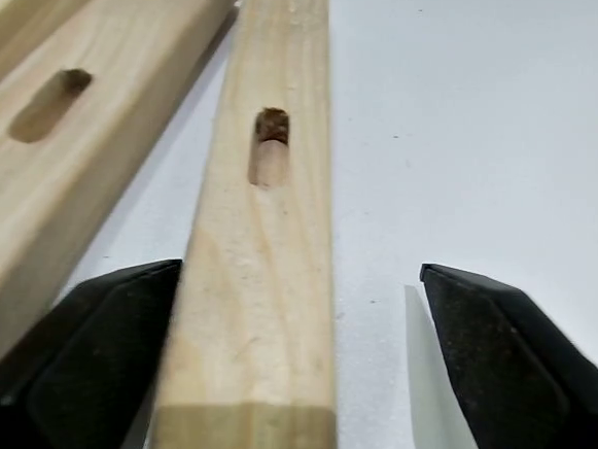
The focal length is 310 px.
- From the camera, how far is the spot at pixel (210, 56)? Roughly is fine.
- 160mm.
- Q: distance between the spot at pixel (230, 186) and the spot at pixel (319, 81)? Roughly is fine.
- That's roughly 60mm.
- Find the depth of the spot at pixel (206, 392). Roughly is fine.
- The camera is 61mm from the spot at pixel (206, 392).
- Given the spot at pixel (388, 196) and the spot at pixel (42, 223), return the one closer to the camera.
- The spot at pixel (42, 223), I think.
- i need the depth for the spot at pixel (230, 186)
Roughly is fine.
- The camera is 89mm from the spot at pixel (230, 186).
